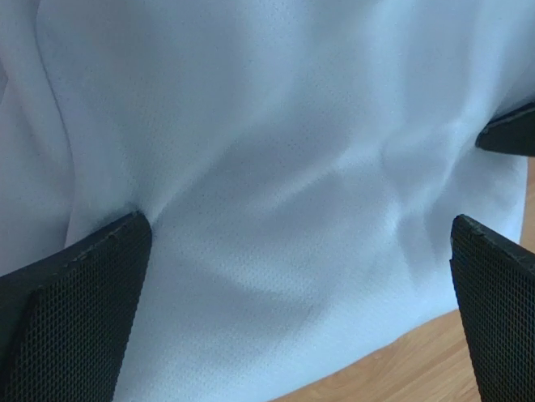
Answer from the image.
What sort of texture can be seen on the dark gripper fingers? A fine grid of small bumps
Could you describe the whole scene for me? A pale, bluish-white piece of fabric fills most of the view, with soft creases running across it. Dark gripper fingers reach in from the left and right edges, and a light wood-look surface shows at the lower right.
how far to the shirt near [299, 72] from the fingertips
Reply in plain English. 1.8 in from the fingertips.
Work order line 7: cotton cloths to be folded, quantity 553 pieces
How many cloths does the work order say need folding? The work order calls for 553 pieces to be folded.
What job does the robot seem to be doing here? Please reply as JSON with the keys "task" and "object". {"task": "handling or arranging fabric, possibly folding it", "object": "pale, light-blue or white cloth"}
